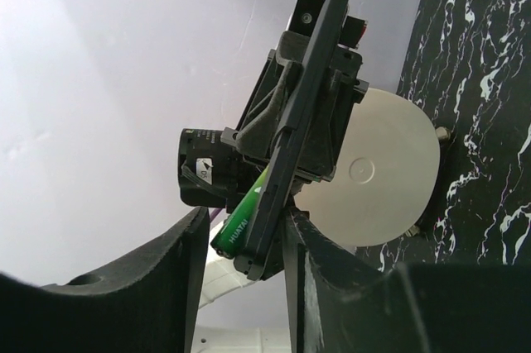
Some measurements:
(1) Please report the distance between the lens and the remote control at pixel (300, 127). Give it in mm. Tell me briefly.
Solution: Roughly 145 mm.
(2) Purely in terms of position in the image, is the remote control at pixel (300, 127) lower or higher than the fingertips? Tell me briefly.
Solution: In the image, the remote control at pixel (300, 127) appears higher than the fingertips.
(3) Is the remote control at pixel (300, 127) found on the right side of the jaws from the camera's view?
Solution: yes
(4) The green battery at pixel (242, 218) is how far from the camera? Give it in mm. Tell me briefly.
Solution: 135 mm.
